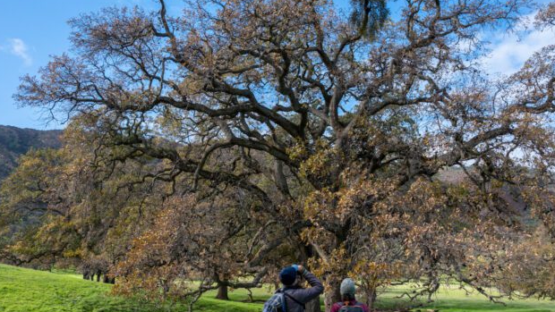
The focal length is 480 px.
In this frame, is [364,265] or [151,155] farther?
[151,155]

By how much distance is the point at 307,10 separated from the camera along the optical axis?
60.8 feet

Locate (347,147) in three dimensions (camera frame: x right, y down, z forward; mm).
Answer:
(2950, -337, 19790)

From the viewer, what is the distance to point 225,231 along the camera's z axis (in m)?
21.5

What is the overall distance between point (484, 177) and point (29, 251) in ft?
126

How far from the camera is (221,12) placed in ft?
61.5

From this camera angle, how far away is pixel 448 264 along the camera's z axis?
13.8 metres

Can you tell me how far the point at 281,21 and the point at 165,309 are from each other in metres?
17.7

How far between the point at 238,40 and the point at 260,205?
8.05m

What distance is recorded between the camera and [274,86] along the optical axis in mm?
23811

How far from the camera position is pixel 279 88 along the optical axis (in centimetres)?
2146

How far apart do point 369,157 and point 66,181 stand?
1242 cm

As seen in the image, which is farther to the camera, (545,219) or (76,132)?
(76,132)

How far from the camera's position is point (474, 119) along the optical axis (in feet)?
57.4

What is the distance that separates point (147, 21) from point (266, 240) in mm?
11901

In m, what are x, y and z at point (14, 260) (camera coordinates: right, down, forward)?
(-25.68, 10.29, 48.19)

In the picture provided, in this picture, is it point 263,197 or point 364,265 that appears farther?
point 263,197

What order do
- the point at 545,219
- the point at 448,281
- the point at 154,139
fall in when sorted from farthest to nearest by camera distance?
the point at 154,139 → the point at 545,219 → the point at 448,281

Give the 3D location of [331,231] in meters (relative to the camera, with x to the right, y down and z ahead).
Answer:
(2.04, 2.86, 17.76)

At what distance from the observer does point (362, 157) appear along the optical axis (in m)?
20.3

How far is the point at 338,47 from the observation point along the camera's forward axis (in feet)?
74.6

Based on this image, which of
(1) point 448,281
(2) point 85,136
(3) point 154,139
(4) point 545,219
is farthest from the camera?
(3) point 154,139

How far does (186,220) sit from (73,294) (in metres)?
12.4
